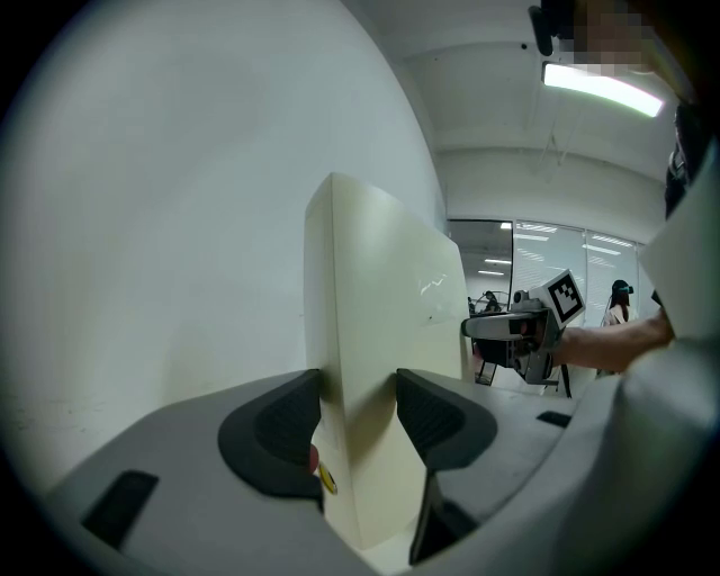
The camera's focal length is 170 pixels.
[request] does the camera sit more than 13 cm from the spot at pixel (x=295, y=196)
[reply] yes
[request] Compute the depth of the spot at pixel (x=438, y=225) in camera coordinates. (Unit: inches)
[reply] 69.8 in
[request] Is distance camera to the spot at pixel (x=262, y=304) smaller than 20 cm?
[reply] no
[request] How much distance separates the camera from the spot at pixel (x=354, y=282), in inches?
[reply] 4.1 in
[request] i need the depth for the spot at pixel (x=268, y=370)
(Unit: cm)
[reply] 32.5 cm
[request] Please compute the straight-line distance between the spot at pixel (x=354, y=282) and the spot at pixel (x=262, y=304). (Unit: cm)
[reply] 27.7 cm
